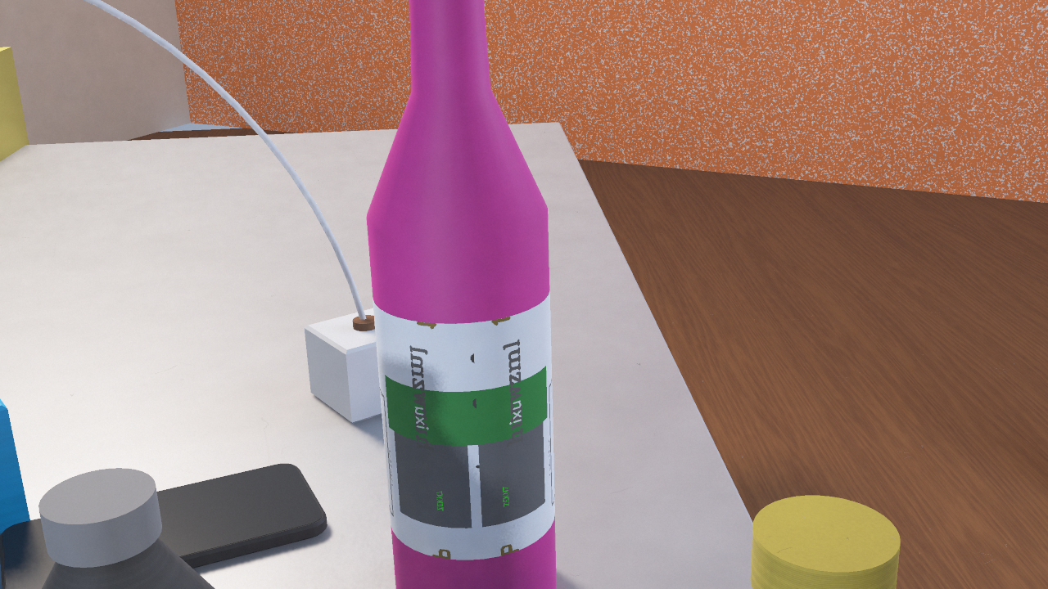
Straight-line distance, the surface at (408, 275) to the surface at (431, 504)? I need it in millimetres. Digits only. 103
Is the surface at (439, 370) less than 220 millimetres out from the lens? No
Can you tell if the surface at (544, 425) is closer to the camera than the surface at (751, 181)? Yes
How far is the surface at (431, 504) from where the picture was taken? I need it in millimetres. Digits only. 492
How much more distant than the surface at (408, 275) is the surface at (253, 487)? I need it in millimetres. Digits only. 170
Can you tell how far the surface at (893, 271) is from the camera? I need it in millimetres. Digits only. 2751
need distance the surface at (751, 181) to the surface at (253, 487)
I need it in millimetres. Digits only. 3106
